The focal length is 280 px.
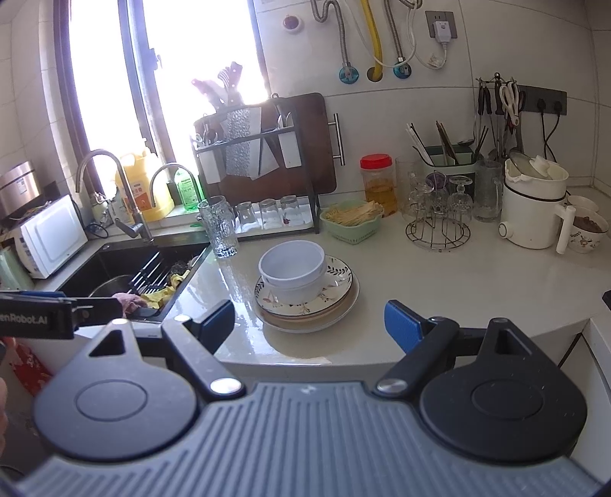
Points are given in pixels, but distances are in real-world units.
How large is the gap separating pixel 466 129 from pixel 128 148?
1.242 meters

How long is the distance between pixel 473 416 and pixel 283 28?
868 millimetres

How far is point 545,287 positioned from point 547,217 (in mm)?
159

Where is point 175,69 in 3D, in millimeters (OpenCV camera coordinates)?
(-484, -596, 812)

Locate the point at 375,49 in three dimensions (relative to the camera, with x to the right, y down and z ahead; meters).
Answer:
(0.171, -0.476, 0.600)

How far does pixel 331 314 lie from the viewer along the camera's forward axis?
0.437 m

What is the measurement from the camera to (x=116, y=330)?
0.071 metres

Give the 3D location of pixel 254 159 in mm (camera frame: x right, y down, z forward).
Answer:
(-139, -191, 693)

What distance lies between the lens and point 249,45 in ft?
2.313

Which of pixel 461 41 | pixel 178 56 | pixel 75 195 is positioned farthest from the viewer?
pixel 75 195

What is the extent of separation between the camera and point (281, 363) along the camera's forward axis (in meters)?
0.404

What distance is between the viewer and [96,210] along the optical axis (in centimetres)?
106.3

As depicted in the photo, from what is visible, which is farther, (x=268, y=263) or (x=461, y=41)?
(x=461, y=41)

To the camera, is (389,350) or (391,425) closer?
(391,425)

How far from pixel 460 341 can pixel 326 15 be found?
80.3 cm

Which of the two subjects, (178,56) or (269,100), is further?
(178,56)

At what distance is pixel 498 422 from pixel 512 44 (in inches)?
39.28

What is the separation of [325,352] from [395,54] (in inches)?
29.16

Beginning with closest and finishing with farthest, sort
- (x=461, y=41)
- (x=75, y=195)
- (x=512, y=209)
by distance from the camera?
(x=512, y=209)
(x=461, y=41)
(x=75, y=195)

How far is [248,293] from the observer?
582 millimetres

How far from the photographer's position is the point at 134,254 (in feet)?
3.053

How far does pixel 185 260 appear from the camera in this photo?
0.876m

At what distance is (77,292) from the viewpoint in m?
0.842
